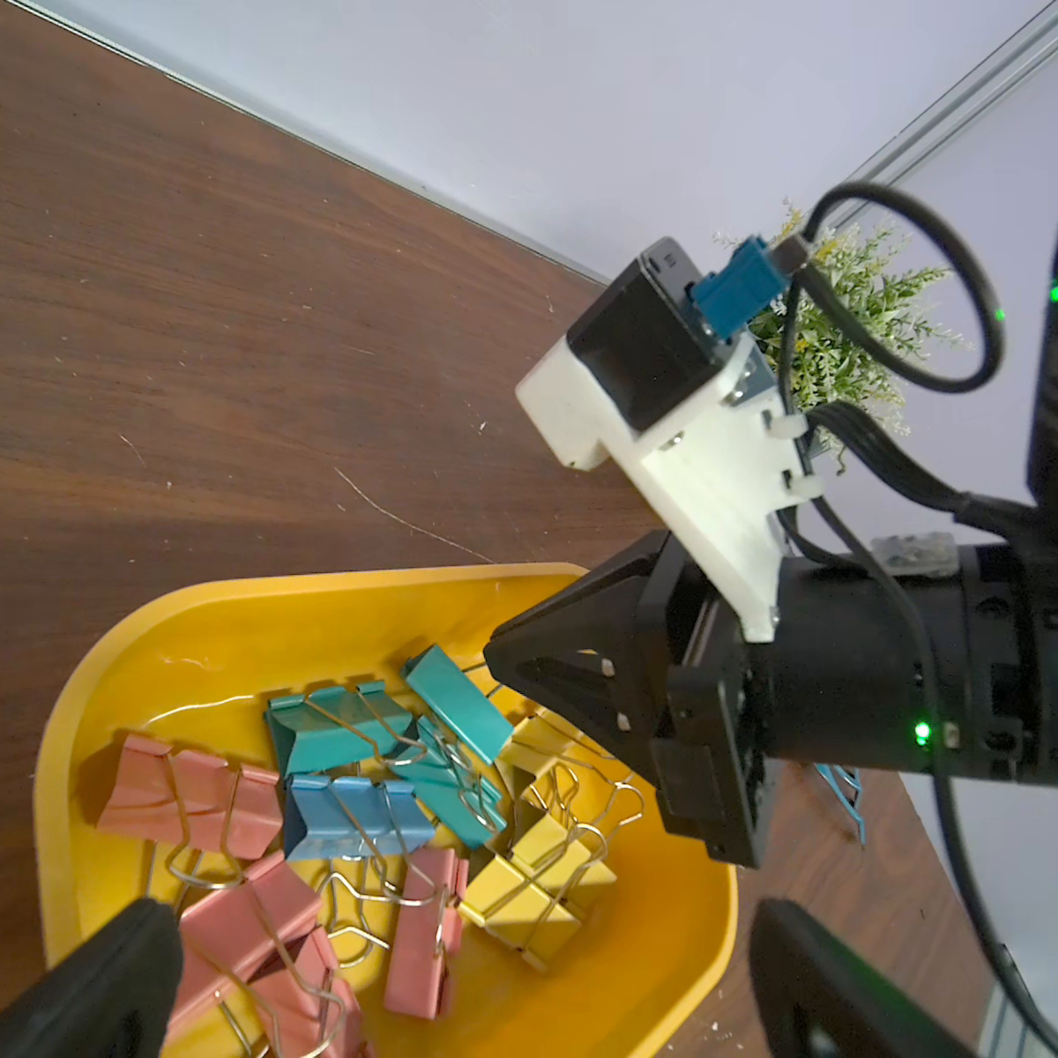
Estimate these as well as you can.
Need to know how long the pink clip at column 140, row 813 is before moving on. Give it in cm. Round it. Number only. 5
Need to know how long the teal binder clip at column 334, row 725 is before moving on. Give it in cm. Round it. Number only. 5
Let's figure out how wide the teal binder clip at column 334, row 725 is. Give it in cm. Round it. Number only. 3
Which of the two, the pink clip at column 140, row 813 or the teal binder clip at column 334, row 725, is further from the camera? teal binder clip
Measure how far the teal binder clip at column 334, row 725 and the pink clip at column 140, row 813 are from each other. Give it in cm. Round it. Number only. 7
